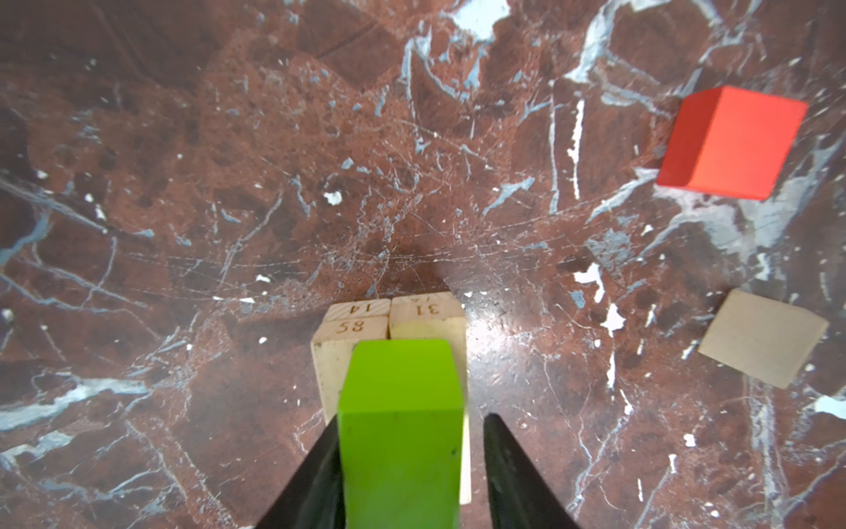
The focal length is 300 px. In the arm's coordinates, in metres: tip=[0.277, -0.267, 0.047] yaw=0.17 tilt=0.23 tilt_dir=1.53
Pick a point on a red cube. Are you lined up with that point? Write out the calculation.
Red cube: pixel (736, 127)
Going straight down, the gripper lands at: (418, 435)
Offset right in the image ~ 0.105 m
Offset up in the image ~ 0.090 m
Image right, in the arm's axes = (cos(yaw), sin(yaw)) = (cos(0.17), sin(0.17)) = (0.986, 0.169)
Image up, in the arm's axes = (-sin(yaw), cos(yaw)) = (-0.169, 0.986)
Move = offset right * image right + offset up * image up = 0.105 * (0.986, 0.169) + 0.090 * (-0.169, 0.986) = (0.088, 0.106) m
Target = tip + move = (0.277, -0.267) + (0.088, 0.106) = (0.365, -0.161) m
Distance to move = sqrt(0.088**2 + 0.106**2) = 0.138 m
Lined up (within 0.02 m)? 0.138 >= 0.02, so no
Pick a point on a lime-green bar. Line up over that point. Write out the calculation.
Lime-green bar: pixel (401, 406)
Going straight down, the gripper lands at: (418, 435)
Offset right in the image ~ -0.006 m
Offset up in the image ~ 0.026 m
Image right, in the arm's axes = (cos(yaw), sin(yaw)) = (cos(0.17), sin(0.17)) = (0.986, 0.169)
Image up, in the arm's axes = (-sin(yaw), cos(yaw)) = (-0.169, 0.986)
Move = offset right * image right + offset up * image up = -0.006 * (0.986, 0.169) + 0.026 * (-0.169, 0.986) = (-0.010, 0.025) m
Target = tip + move = (0.277, -0.267) + (-0.010, 0.025) = (0.267, -0.242) m
Distance to move = sqrt((-0.010)**2 + 0.025**2) = 0.027 m
Already lined up (within 0.02 m)? 0.027 >= 0.02, so no
